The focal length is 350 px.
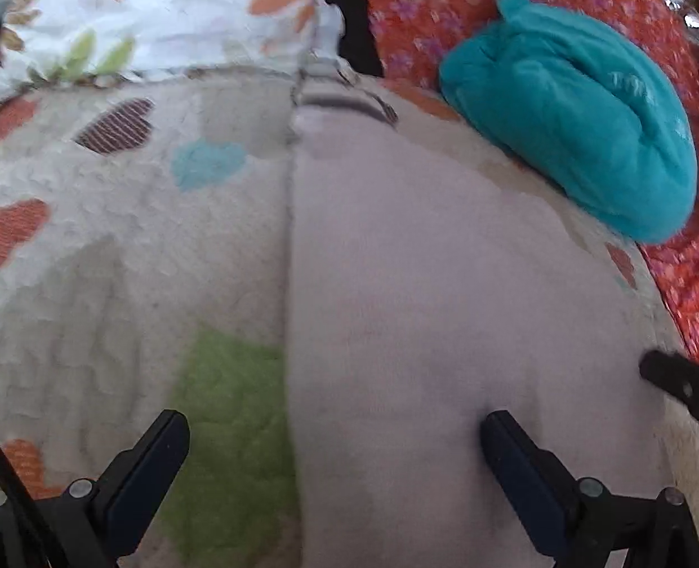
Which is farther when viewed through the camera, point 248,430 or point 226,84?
point 226,84

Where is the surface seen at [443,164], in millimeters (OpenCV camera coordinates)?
(65, -84, 226)

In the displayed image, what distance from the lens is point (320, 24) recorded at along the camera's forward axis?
1.009 feet

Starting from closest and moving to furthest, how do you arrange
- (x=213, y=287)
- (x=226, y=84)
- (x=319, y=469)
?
(x=319, y=469) → (x=213, y=287) → (x=226, y=84)

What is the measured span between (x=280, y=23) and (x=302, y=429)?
35.0 cm

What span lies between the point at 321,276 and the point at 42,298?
0.469ft

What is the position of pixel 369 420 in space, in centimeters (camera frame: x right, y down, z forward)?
(0.6, 4.3, 10.3)

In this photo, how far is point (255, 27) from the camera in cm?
26.0

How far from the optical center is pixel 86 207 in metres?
0.162

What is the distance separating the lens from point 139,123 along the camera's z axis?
0.214 metres

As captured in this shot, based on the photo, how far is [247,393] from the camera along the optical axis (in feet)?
0.410

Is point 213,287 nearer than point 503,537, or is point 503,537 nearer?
point 503,537

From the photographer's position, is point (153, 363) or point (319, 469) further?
point (153, 363)

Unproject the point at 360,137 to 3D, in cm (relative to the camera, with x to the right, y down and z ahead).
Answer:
(0.7, -9.0, 19.9)

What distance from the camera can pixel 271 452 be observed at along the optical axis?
0.113 metres

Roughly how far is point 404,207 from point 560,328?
0.312 feet

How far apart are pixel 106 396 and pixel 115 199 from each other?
0.402 ft

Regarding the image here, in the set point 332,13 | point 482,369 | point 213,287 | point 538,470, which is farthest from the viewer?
point 332,13

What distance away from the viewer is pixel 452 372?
0.115m

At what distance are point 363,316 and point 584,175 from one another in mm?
312

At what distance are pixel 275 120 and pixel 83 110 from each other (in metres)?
0.181

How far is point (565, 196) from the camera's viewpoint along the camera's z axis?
318mm

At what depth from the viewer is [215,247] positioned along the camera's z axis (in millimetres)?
164
